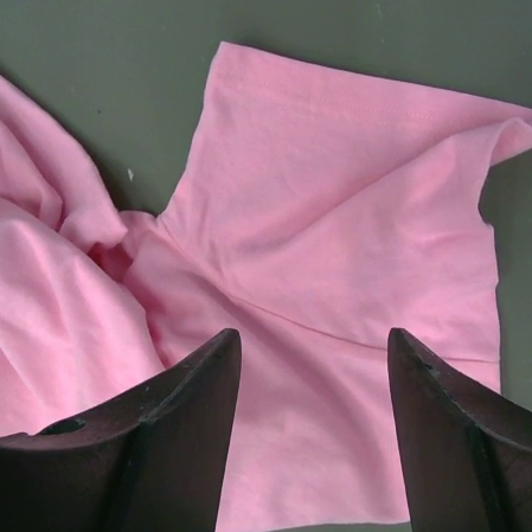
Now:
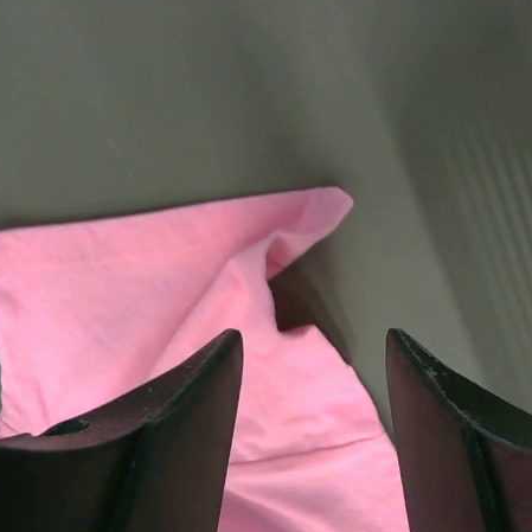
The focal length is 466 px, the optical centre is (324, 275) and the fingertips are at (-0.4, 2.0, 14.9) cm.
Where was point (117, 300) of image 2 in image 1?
[316, 147]
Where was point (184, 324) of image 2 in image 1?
[365, 189]
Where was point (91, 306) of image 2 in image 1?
[289, 145]
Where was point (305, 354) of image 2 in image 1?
[465, 255]
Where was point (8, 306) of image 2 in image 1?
[222, 117]
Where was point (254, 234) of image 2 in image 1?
[467, 131]
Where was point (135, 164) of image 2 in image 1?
[393, 33]
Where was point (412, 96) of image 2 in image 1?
out of view
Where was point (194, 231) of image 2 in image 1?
[416, 110]
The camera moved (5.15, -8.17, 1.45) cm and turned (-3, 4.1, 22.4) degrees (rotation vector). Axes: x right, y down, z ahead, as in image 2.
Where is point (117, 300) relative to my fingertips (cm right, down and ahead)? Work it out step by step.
Same point in image 1: (316, 147)
Lens distortion: small
Corrected for the turn = (316, 147) rotated by (3, -4.1, -22.4) degrees = (229, 139)
Shift in y = 139 − 300 = -161 px
Pixels from centre = 139 − 275 = -136 px
Depth = (focal length × move down − pixels from centre × move ahead) / shift = (466 × (-8.17) − (-136) × 1.45) / (-161) = (-3807.22 − (-197.2)) / (-161) = -3610.02 / (-161) = 22.4 cm
Right of the camera = (x − centre x) × depth / focal length = (117 − 324) × 22.4 / 466 = -10.0 cm
Down from the camera = (y − centre y) × depth / focal length = (300 − 275) × 22.4 / 466 = 1.2 cm
Offset = (right, down, depth) − fingertips = (-10.0, 1.2, 22.4) − (-0.4, 2.0, 14.9) = (-9.6, -0.8, 7.5) cm
Between the fingers? no
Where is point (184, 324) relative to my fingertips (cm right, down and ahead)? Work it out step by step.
Same point in image 1: (365, 189)
Lens distortion: small
Corrected for the turn = (365, 189) rotated by (3, -4.1, -22.4) degrees = (292, 161)
Shift in y = 161 − 324 = -163 px
Pixels from centre = 161 − 275 = -114 px
Depth = (focal length × move down − pixels from centre × move ahead) / shift = (466 × (-8.17) − (-114) × 1.45) / (-163) = (-3807.22 − (-165.3)) / (-163) = -3641.92 / (-163) = 22.3 cm
Right of the camera = (x − centre x) × depth / focal length = (184 − 324) × 22.3 / 466 = -6.7 cm
Down from the camera = (y − centre y) × depth / focal length = (324 − 275) × 22.3 / 466 = 2.3 cm
Offset = (right, down, depth) − fingertips = (-6.7, 2.3, 22.3) − (-0.4, 2.0, 14.9) = (-6.3, 0.3, 7.4) cm
Between the fingers? no
